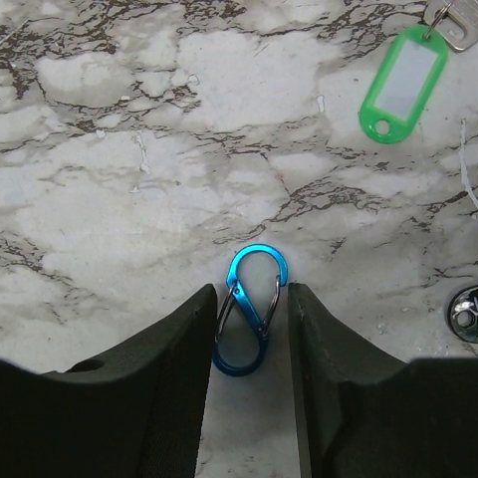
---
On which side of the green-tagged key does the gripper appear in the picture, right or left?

left

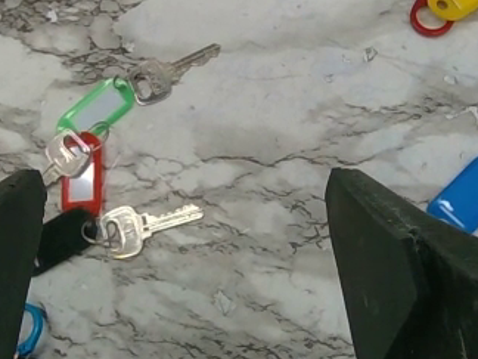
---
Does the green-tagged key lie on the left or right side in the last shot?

left

